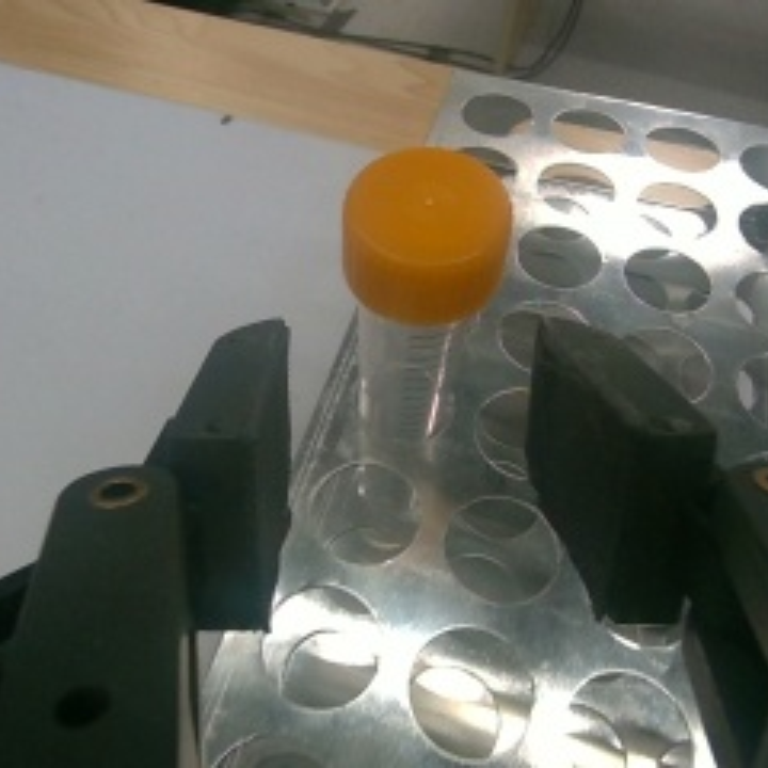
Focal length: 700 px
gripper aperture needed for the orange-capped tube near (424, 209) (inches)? Roughly 0.7 inches.
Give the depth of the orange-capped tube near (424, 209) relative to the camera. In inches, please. Somewhere near 3.3 inches.
